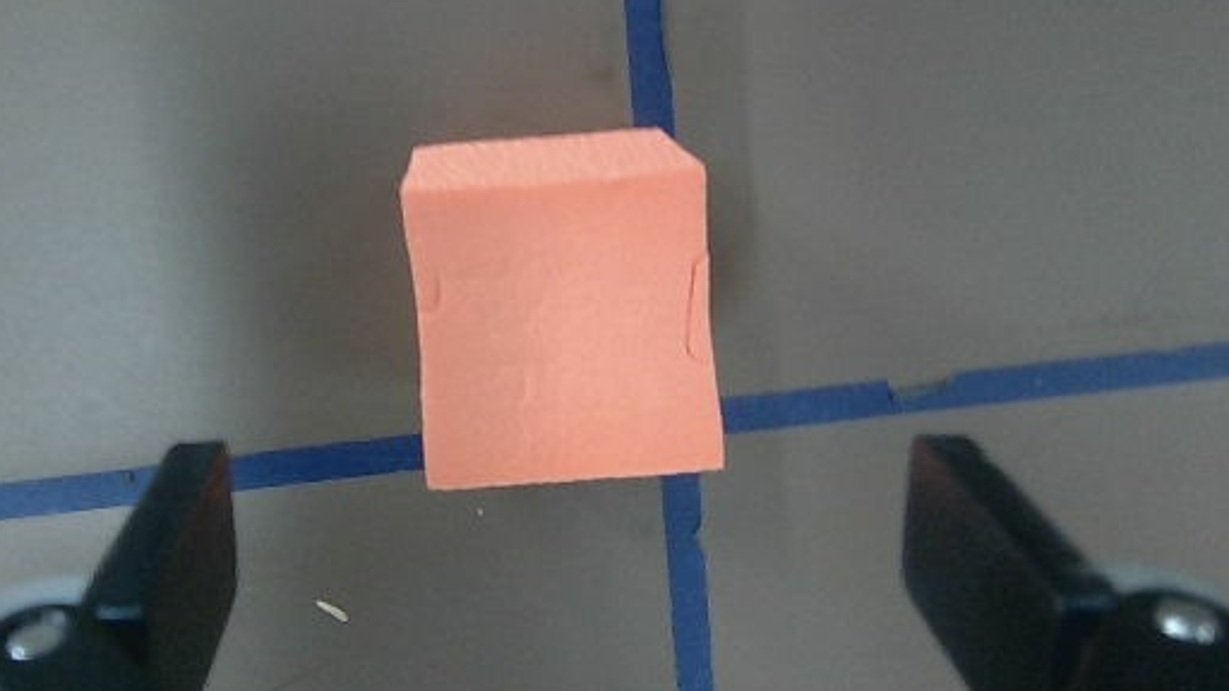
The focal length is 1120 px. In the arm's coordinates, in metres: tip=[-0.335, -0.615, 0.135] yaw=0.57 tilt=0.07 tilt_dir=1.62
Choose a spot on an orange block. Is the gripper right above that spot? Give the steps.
Orange block: pixel (553, 245)
Spot straight below the gripper: (537, 340)
Gap right in the picture ≈ 0.003 m
Gap up in the picture ≈ 0.019 m
Picture right, in the arm's axes = (cos(yaw), sin(yaw)) = (cos(0.57), sin(0.57)) = (0.842, 0.540)
Picture up, in the arm's axes = (-sin(yaw), cos(yaw)) = (-0.540, 0.842)
Move = gap right * picture right + gap up * picture up = 0.003 * (0.842, 0.540) + 0.019 * (-0.540, 0.842) = (-0.008, 0.018) m
Goal = tip + move = (-0.335, -0.615) + (-0.008, 0.018) = (-0.343, -0.597) m
Distance to move = sqrt((-0.008)^2 + 0.018^2) = 0.01970 m
Lined up (within 0.02 m)? 0.01970 < 0.02, so yes
